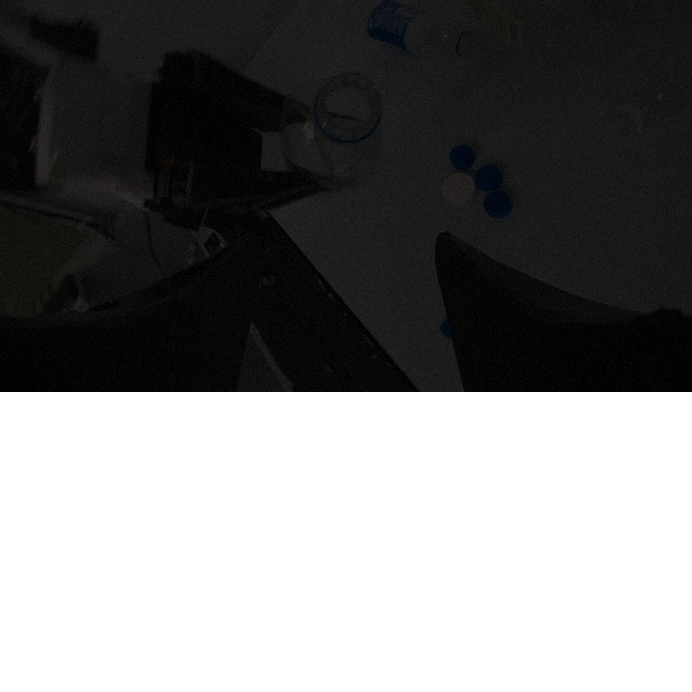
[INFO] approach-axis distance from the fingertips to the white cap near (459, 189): 19.2 centimetres
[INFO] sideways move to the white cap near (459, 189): 13.3 centimetres to the right
